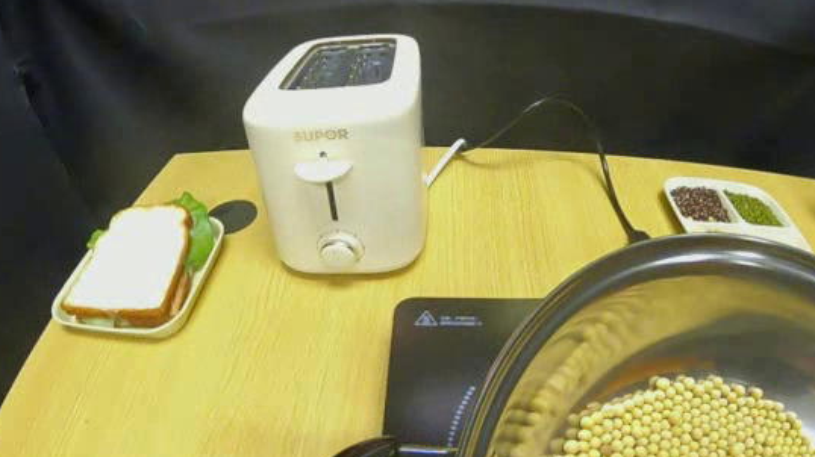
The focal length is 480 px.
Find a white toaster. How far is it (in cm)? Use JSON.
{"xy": [335, 100], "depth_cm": 28.7}
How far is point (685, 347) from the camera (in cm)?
20.5
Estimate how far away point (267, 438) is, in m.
0.28
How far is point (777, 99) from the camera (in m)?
0.50
